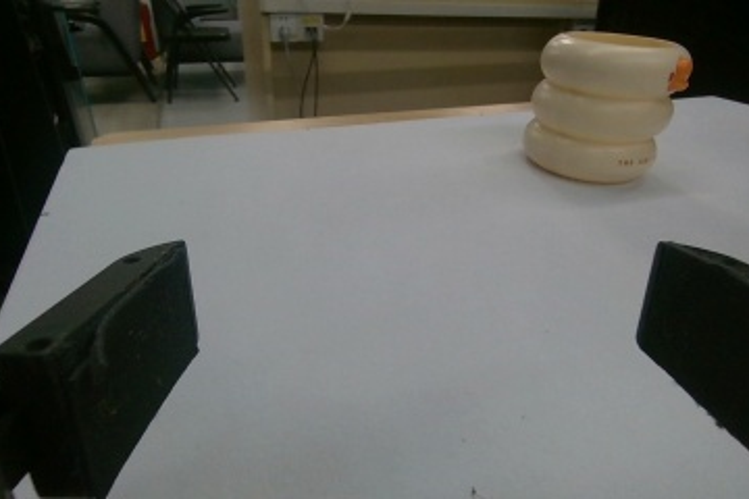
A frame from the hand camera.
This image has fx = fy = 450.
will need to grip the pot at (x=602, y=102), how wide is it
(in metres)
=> 0.098
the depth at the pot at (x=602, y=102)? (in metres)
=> 0.322
